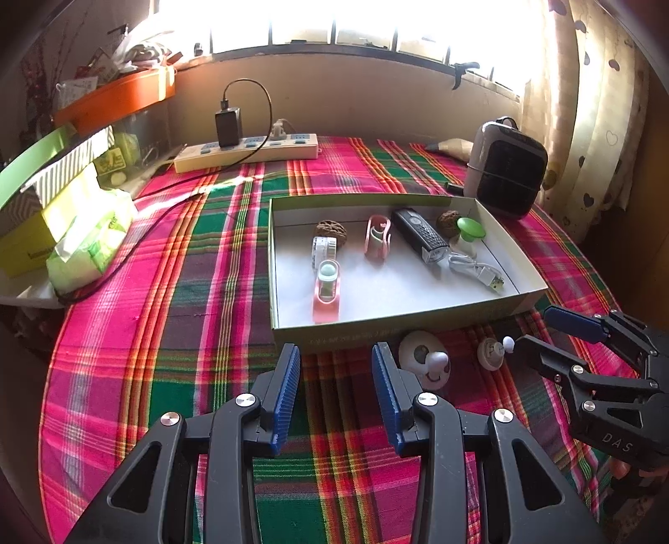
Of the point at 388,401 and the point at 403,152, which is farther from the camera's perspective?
the point at 403,152

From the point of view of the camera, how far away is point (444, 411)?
2.75 inches

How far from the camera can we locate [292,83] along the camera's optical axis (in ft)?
1.43

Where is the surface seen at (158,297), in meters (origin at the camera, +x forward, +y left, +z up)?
(0.190, 0.155, -0.011)

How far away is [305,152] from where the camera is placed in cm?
37.7

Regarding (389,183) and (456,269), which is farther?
(389,183)

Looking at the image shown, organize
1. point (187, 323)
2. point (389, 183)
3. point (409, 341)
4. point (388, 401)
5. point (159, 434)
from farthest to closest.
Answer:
point (389, 183) > point (187, 323) > point (409, 341) > point (388, 401) > point (159, 434)

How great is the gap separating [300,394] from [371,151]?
44.4 cm

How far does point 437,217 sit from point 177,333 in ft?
0.95

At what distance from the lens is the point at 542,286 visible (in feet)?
0.60

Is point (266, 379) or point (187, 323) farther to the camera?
point (187, 323)

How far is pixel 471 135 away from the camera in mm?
537

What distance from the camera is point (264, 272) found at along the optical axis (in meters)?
0.22

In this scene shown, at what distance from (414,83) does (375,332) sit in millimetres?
597

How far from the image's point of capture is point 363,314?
192 millimetres

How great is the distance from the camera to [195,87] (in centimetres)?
39.0

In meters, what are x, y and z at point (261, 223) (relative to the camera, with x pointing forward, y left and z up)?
(0.259, 0.077, 0.064)

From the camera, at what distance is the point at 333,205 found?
24.8 centimetres

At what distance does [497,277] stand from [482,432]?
0.19m

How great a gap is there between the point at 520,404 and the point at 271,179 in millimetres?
382

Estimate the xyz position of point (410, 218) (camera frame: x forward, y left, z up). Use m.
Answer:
(0.243, -0.076, 0.066)

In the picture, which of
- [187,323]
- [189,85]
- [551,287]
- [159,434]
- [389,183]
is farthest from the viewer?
[189,85]

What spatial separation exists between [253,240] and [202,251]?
0.05 m
